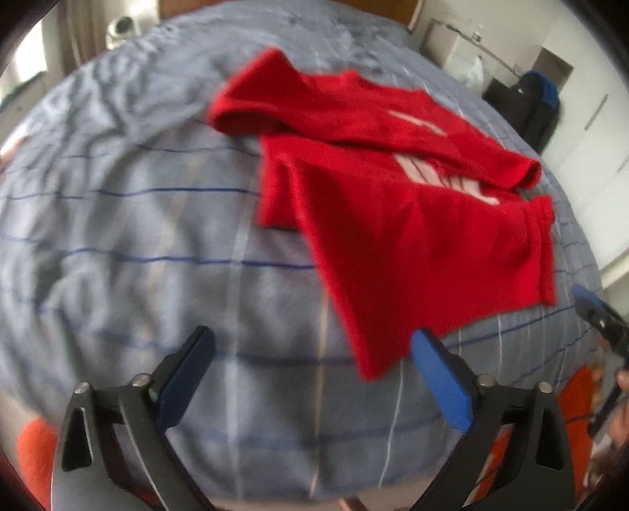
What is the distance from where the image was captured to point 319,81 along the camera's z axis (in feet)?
0.807

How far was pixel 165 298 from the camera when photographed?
0.351ft

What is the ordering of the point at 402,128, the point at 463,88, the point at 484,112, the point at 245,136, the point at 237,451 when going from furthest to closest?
1. the point at 463,88
2. the point at 484,112
3. the point at 402,128
4. the point at 245,136
5. the point at 237,451

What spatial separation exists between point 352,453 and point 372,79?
458mm

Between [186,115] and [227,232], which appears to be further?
[186,115]

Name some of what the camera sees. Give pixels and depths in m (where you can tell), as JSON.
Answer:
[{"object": "bed", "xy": [138, 236], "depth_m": 0.117}, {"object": "red shirt", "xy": [397, 220]}]

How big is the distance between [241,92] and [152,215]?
0.415ft

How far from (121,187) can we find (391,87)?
0.365 m

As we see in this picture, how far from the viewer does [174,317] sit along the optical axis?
10.5 centimetres

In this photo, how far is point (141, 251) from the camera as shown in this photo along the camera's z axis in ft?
0.374

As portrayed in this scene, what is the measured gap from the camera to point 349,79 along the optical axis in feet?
0.880

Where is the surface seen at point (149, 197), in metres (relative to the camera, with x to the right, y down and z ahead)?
(-0.106, -0.041, 0.129)

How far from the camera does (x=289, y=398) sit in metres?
0.121

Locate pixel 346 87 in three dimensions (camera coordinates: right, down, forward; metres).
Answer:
(0.044, -0.223, 0.254)

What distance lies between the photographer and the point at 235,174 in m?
0.150

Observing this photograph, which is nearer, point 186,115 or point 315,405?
point 315,405

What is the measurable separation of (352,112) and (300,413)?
265 millimetres

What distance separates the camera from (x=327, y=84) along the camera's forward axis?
0.247 meters
